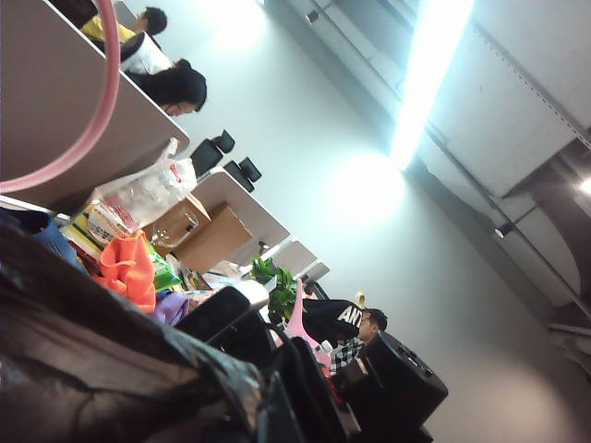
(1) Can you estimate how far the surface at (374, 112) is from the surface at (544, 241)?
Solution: Just about 2.30 m.
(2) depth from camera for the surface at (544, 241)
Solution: Close to 3.89 m.
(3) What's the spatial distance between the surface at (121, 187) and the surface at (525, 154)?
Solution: 3.08 m
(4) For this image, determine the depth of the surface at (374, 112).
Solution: I'd estimate 4.98 m.
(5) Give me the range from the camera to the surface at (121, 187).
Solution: I'd estimate 0.90 m.
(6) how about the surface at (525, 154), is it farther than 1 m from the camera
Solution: Yes.
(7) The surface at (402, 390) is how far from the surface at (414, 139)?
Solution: Around 4.31 m.
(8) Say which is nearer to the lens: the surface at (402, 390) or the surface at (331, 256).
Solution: Looks like the surface at (402, 390).
